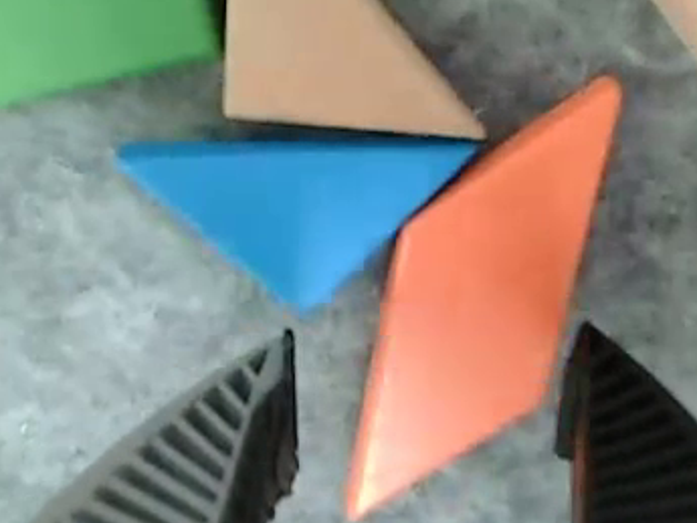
Which object has the greater depth, the tan triangle at pixel (306, 27) or the point at (142, 328)? Format: JSON
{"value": "point at (142, 328)"}
Looking at this photo, what's the depth of the light blue triangle at pixel (297, 200)? Answer in cm. Format: JSON
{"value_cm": 12}
What depth does the camera see the point at (150, 219) at? Answer in cm. Format: JSON
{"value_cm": 13}
Of the two, the point at (172, 354) and the point at (277, 380), which one is farther back? Format: JSON
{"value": "point at (172, 354)"}
how much deeper in the frame is the point at (59, 336) than the point at (562, 190)
Answer in cm. Format: JSON
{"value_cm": 2}
Can you tell how far the orange parallelogram at pixel (481, 283) is from the camera? Answer in cm. Format: JSON
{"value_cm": 12}
Estimate the camera's range to the point at (679, 47). Answer in cm. Format: JSON
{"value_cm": 12}
